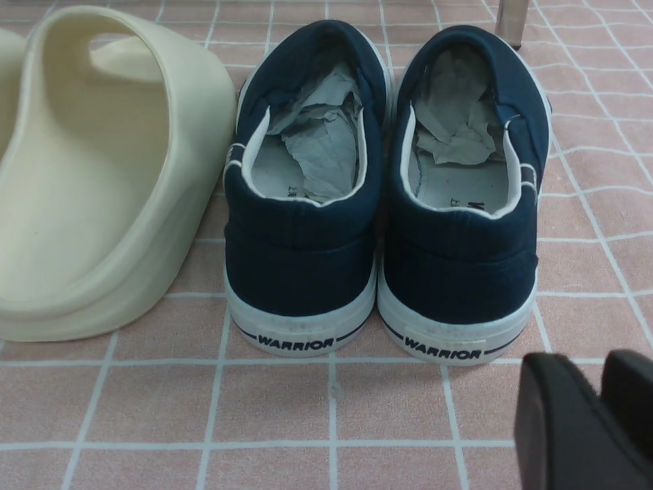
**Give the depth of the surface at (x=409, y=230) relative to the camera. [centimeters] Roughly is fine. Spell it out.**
twenty-four centimetres

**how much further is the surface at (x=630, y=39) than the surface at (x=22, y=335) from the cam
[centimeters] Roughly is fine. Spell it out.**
twenty-five centimetres

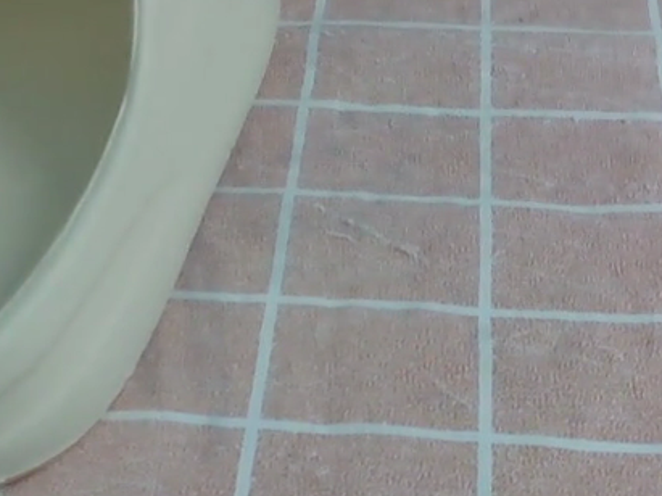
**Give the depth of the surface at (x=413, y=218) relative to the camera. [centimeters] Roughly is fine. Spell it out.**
thirty-six centimetres

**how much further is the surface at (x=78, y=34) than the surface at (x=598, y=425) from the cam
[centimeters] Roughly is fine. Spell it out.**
nine centimetres

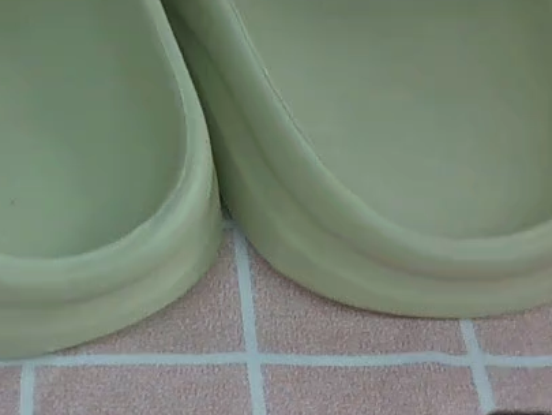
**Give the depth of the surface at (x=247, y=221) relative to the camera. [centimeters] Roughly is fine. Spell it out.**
thirty centimetres

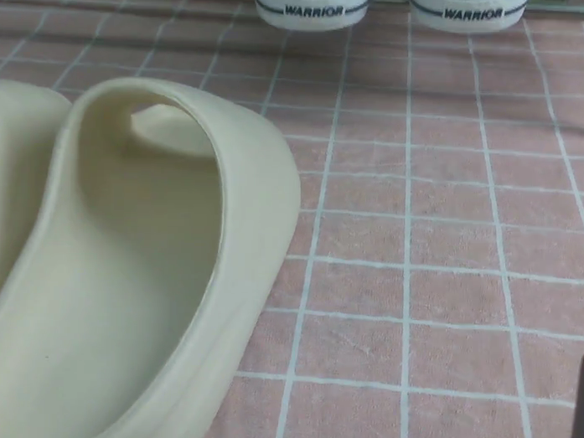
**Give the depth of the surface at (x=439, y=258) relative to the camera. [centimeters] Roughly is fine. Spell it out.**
thirty-nine centimetres

